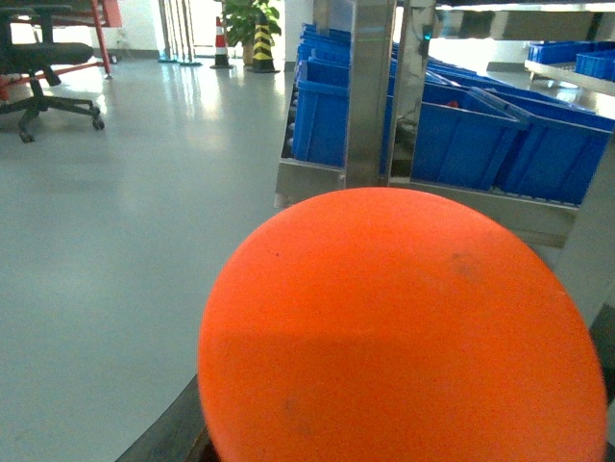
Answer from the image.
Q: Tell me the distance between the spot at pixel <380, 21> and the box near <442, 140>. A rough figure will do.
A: 298 millimeters
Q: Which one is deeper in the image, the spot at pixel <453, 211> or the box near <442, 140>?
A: the box near <442, 140>
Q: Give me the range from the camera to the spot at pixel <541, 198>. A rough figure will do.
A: 900 millimeters
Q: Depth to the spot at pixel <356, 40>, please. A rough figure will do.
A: 613 millimeters
